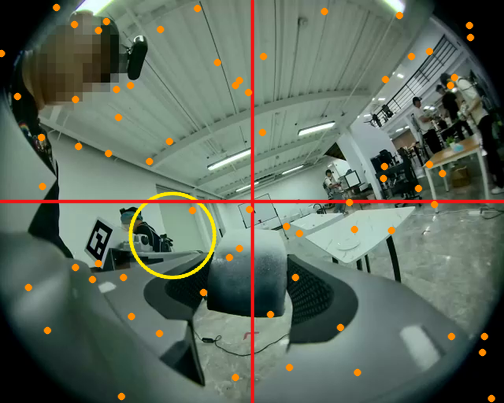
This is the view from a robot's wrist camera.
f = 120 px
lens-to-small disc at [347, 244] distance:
0.60 m.
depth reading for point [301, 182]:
5.28 m.
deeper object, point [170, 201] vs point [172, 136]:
Point [170, 201].
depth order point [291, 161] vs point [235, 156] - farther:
Point [291, 161].
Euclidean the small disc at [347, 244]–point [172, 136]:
2.75 m.
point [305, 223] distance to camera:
2.58 m.
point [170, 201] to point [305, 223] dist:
3.51 m.
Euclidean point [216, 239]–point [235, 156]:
3.39 m.
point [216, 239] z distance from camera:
4.53 m.
